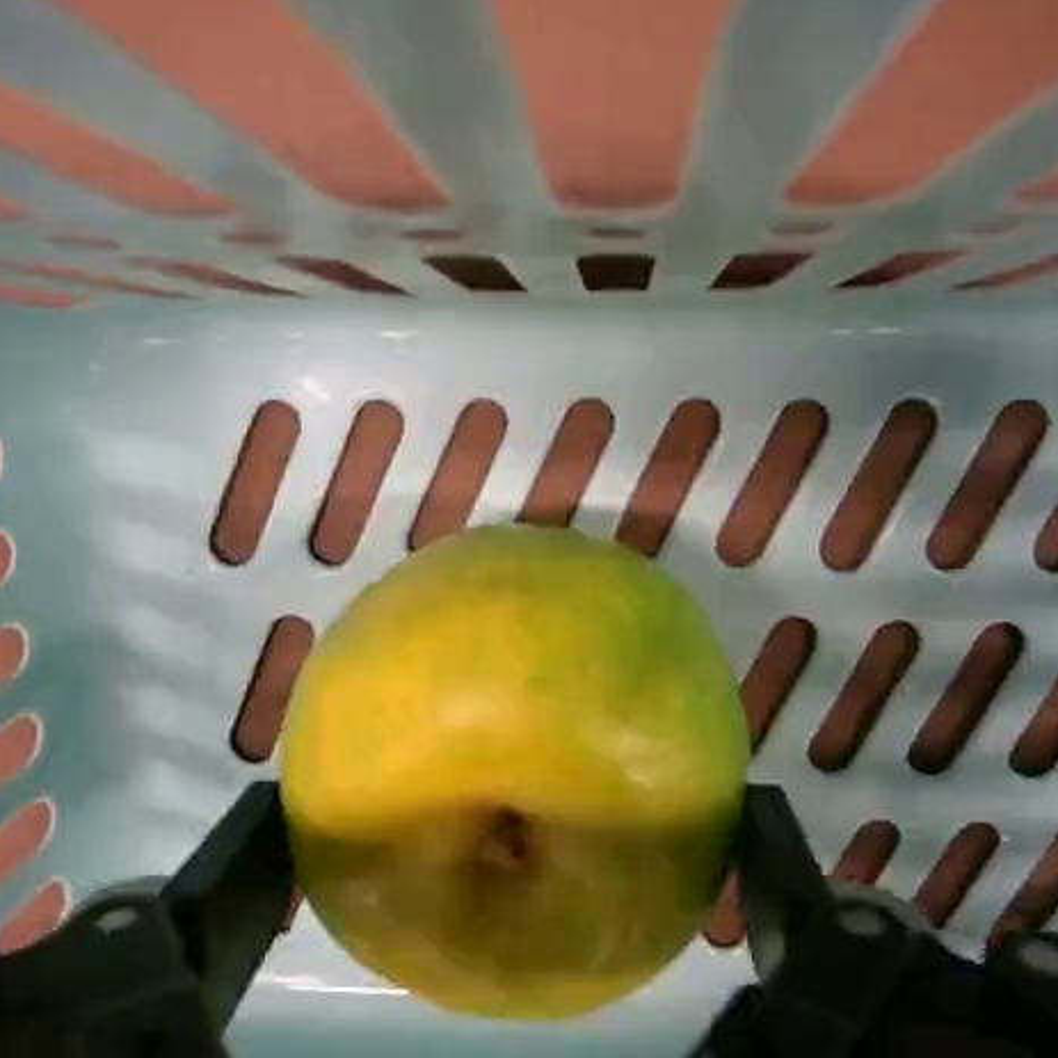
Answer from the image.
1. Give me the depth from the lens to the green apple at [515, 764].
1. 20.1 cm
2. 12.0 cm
2
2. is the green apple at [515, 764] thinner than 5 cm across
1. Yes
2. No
2
